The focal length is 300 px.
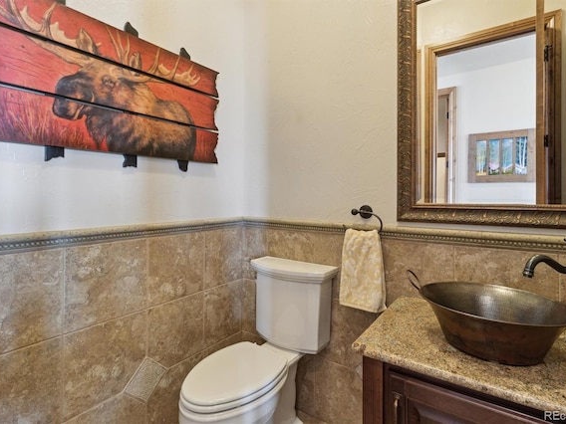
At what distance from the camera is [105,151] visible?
3.98 ft

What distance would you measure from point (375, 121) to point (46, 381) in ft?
5.33

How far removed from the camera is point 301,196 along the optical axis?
1607 mm

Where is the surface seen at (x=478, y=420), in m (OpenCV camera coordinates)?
(0.47, 0.50, 0.71)

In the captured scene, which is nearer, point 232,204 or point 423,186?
point 423,186

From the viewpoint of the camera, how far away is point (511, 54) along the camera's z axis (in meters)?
1.09

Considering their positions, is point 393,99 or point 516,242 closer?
point 516,242

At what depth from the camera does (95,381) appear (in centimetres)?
119

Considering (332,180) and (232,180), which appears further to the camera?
(232,180)

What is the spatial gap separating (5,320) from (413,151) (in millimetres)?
1587

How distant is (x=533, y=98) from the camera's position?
41.0 inches

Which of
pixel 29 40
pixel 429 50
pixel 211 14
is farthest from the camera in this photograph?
pixel 211 14

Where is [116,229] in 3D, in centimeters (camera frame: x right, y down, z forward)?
(-68, 7, 125)

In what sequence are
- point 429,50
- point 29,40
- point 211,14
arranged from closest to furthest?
point 29,40 → point 429,50 → point 211,14

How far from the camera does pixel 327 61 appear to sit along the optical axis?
4.92 ft

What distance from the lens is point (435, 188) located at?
1.23 metres

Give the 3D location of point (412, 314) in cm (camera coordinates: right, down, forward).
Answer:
(46, 37, 107)

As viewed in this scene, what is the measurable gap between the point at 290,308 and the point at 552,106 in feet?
4.29

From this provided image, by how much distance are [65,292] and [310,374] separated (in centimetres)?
119

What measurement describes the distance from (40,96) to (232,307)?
1.30 metres

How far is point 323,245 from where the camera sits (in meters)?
1.53

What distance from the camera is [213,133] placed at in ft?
5.38

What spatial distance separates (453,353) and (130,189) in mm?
1318
